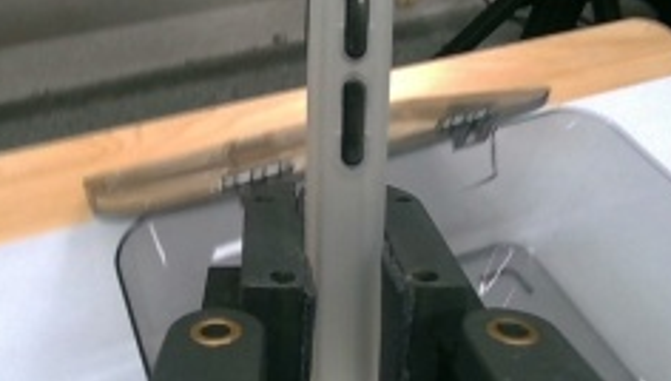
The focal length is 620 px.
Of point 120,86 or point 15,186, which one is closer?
point 15,186

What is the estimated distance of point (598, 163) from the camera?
307 millimetres

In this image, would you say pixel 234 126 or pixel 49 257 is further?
pixel 234 126

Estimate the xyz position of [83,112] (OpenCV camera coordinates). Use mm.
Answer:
(-555, -173, 1308)

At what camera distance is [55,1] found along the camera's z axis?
158.1 centimetres

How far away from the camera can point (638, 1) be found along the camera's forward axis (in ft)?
5.25

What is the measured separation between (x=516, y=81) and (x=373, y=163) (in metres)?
0.45

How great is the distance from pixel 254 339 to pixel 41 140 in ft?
4.33

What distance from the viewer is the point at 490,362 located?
70 millimetres

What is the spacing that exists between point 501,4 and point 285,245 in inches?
57.22

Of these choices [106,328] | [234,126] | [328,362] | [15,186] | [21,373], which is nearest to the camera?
[328,362]

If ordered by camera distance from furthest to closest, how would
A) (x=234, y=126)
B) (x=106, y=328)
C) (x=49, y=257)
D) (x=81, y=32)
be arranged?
(x=81, y=32) → (x=234, y=126) → (x=49, y=257) → (x=106, y=328)

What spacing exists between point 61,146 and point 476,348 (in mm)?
398

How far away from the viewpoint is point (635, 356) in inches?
12.81

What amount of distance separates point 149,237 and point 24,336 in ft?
0.38

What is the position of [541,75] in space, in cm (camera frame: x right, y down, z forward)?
(16.4, -9.3, 52.1)

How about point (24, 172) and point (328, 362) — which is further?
point (24, 172)

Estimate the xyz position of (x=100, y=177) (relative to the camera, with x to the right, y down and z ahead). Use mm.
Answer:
(-147, -8, 373)

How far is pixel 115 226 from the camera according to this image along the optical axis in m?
0.35

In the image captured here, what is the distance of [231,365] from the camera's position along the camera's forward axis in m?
0.07

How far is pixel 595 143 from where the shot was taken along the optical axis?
0.999 ft

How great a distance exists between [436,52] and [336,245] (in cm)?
161.6

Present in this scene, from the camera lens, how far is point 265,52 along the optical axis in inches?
59.89
